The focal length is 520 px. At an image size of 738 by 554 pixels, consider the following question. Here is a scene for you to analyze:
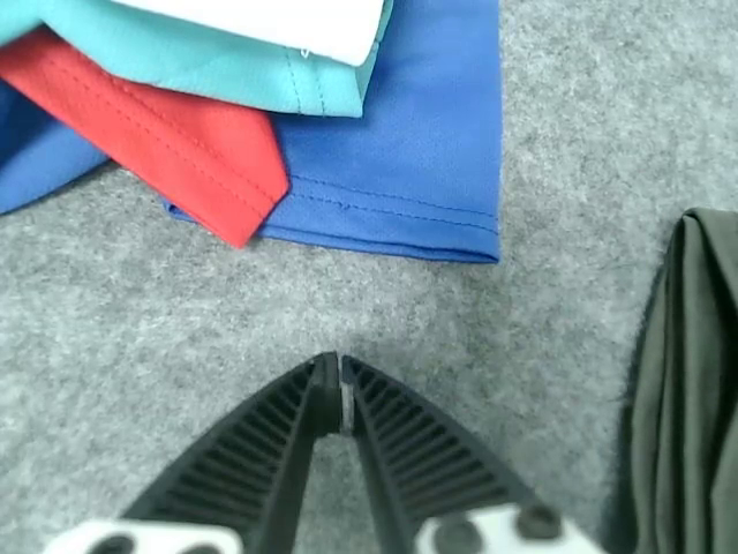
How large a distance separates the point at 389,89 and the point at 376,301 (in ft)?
0.234

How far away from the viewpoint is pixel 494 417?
16.2cm

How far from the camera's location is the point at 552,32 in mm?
205

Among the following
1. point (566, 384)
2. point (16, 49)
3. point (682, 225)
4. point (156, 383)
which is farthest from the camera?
point (682, 225)

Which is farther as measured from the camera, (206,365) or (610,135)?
(610,135)

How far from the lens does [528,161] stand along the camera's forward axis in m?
0.188

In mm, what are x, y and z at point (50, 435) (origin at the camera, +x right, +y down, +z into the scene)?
(-82, 41, 136)

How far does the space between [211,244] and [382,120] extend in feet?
0.223

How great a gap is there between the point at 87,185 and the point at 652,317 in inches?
7.41

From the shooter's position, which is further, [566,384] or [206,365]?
[566,384]

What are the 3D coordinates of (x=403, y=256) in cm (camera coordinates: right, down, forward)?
(1.2, -0.7, 16.8)

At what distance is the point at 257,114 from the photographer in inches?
5.78

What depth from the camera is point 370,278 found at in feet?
0.541

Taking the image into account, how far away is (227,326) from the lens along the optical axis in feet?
0.498

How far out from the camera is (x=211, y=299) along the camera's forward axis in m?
0.153

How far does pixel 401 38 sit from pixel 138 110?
89 mm

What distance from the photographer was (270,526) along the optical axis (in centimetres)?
7.8

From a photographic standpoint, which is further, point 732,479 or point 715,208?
point 715,208

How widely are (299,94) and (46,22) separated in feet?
0.197

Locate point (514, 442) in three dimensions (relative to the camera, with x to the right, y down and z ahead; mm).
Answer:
(46, 51, 162)

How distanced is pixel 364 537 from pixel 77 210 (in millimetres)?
124

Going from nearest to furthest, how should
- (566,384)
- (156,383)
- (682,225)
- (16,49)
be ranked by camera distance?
(16,49)
(156,383)
(566,384)
(682,225)

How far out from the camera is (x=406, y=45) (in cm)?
17.6
